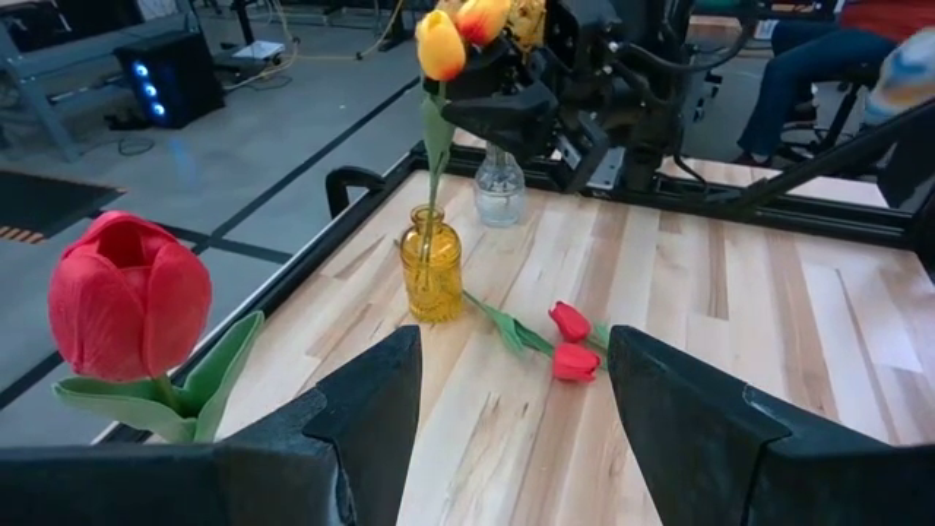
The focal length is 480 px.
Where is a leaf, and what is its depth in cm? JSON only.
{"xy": [124, 402], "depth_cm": 14.4}
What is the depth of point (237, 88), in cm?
375.9
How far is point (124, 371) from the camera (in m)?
0.112
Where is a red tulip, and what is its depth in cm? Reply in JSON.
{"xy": [132, 282], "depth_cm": 10.5}
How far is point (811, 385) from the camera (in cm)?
45.8
